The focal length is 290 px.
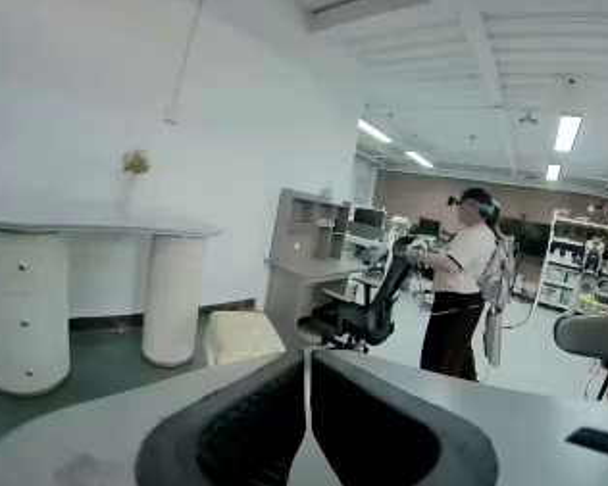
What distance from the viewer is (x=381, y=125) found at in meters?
4.270

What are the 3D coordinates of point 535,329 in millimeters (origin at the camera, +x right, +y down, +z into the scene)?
(3305, 1320, 3513)

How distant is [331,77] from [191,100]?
140.5 centimetres

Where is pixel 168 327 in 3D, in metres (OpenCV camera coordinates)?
(-0.655, 0.424, 1.327)

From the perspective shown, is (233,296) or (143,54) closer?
(143,54)

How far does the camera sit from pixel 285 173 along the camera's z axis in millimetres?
2251

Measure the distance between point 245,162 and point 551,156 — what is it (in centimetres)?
474.0

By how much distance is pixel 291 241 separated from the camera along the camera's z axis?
2.485 metres

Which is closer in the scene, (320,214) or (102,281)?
(102,281)

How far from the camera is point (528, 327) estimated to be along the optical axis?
140.41 inches

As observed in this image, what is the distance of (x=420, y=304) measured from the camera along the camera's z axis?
13.327 feet

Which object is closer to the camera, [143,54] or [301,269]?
[143,54]

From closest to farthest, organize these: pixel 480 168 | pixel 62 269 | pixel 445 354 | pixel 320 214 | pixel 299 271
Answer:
pixel 62 269
pixel 445 354
pixel 299 271
pixel 320 214
pixel 480 168

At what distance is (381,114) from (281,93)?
2569mm

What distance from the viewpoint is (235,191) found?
76.52 inches

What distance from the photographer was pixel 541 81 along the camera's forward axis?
6.705 feet

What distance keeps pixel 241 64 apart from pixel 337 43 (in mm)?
1152

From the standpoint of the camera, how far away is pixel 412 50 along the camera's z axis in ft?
7.355

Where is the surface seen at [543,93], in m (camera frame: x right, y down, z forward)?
(2.453, -1.450, 2.213)

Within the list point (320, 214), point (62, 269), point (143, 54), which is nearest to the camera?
point (62, 269)

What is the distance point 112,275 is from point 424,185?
5.160 meters

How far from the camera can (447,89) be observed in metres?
2.778

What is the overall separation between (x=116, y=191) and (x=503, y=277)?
7.094ft
